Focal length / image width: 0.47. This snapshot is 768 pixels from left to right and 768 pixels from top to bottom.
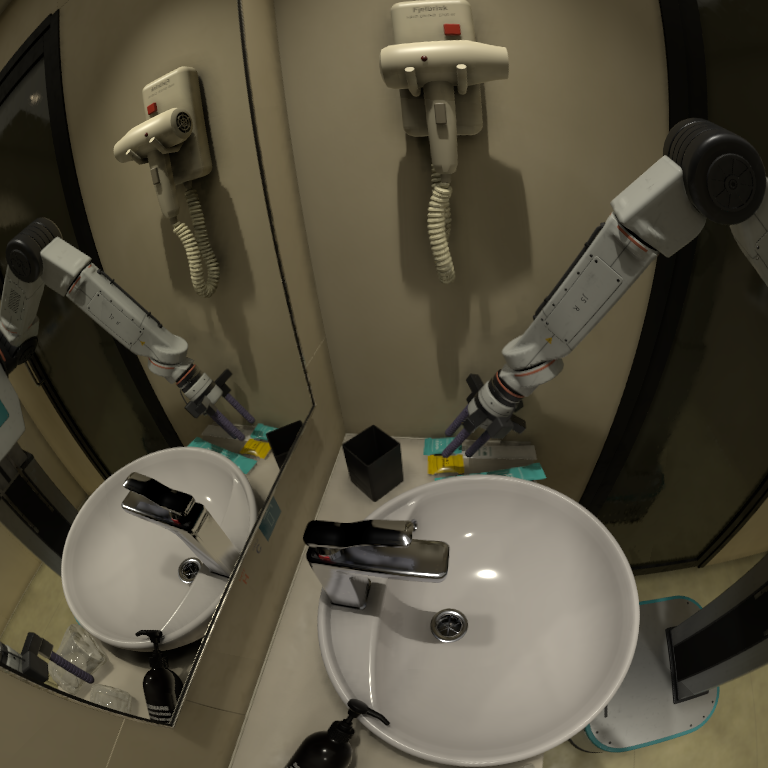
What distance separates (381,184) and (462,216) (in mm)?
137

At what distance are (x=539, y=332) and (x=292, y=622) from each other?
1.939 feet

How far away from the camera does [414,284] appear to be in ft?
1.986

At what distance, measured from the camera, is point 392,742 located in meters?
0.276

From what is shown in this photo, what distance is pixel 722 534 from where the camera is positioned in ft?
2.890

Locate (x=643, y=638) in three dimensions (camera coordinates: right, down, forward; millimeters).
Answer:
(796, 780, 718)

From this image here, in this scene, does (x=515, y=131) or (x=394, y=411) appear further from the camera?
(x=394, y=411)

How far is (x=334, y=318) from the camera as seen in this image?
67.4cm

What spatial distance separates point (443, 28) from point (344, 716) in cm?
95.0

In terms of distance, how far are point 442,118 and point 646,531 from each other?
1.290 m

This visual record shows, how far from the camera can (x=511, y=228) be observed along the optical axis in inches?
20.27

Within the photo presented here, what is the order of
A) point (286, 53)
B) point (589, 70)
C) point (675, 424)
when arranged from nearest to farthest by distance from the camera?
point (589, 70) → point (286, 53) → point (675, 424)

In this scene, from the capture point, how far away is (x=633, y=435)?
27.68 inches

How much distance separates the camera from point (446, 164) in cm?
39.7

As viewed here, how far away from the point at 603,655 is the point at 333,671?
372 millimetres

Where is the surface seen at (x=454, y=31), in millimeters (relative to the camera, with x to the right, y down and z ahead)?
(92, -460, 309)

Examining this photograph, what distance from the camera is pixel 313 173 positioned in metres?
0.516

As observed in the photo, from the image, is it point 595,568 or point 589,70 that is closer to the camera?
point 589,70

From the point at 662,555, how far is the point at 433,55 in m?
1.634

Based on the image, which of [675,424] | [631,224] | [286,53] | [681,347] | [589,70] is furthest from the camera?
[675,424]

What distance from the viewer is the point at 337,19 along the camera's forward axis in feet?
1.146

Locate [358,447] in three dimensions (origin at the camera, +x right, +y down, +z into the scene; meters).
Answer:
(-0.050, 0.125, 0.707)

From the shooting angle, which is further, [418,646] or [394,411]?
[394,411]
